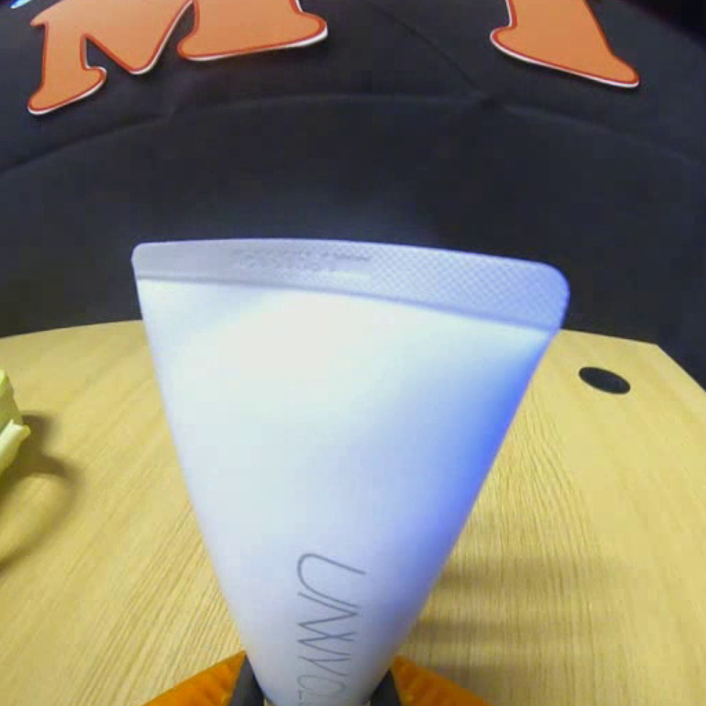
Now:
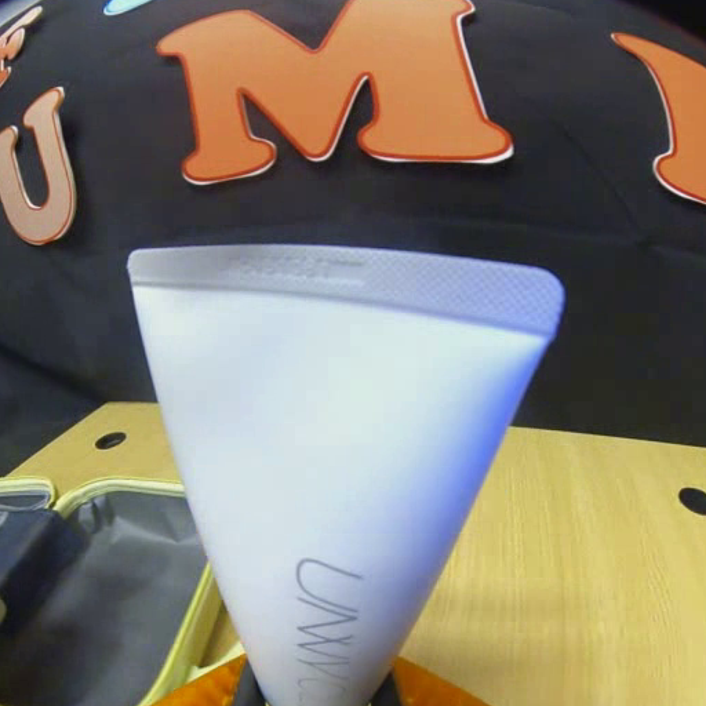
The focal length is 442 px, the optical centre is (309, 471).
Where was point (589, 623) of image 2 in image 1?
hidden
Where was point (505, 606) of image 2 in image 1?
hidden
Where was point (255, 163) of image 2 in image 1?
[87, 86]
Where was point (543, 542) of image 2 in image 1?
hidden
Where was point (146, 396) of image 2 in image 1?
[7, 328]
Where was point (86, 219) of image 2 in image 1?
out of view
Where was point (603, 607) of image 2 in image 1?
hidden
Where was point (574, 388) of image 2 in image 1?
hidden
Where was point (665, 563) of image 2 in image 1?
[556, 442]
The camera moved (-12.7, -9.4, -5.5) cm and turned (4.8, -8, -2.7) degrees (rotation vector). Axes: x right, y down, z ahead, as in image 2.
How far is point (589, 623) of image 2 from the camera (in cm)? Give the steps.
In image 1: hidden, so can't triangulate
Estimated depth ≈ 29.5 cm
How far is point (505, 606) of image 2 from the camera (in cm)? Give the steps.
In image 1: hidden, so can't triangulate
Estimated depth ≈ 33.2 cm
